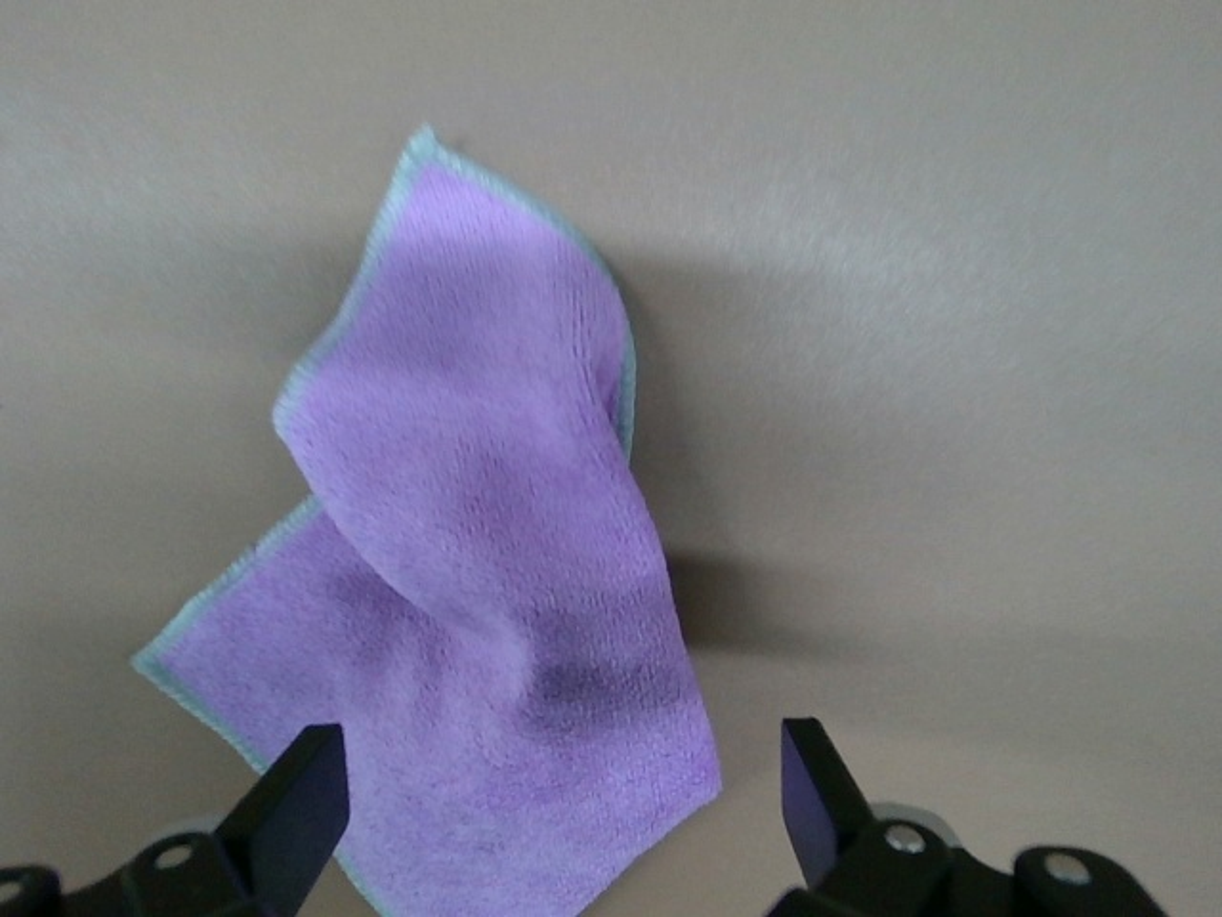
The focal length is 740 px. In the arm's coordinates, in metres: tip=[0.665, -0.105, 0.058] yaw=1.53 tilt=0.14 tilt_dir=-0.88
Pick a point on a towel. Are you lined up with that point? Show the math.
Towel: pixel (461, 602)
Going straight down, the gripper lands at: (590, 645)
Gap right in the picture ~ -0.037 m
Gap up in the picture ~ 0.012 m
Picture right, in the arm's axes = (cos(yaw), sin(yaw)) = (cos(1.53), sin(1.53)) = (0.041, 0.999)
Picture up, in the arm's axes = (-sin(yaw), cos(yaw)) = (-0.999, 0.041)
Move = gap right * picture right + gap up * picture up = -0.037 * (0.041, 0.999) + 0.012 * (-0.999, 0.041) = (-0.014, -0.036) m
New position = tip + move = (0.665, -0.105) + (-0.014, -0.036) = (0.651, -0.141) m
Length of the move = sqrt((-0.014)**2 + (-0.036)**2) = 0.039 m
Lined up (within 0.02 m)? 0.039 >= 0.02, so no
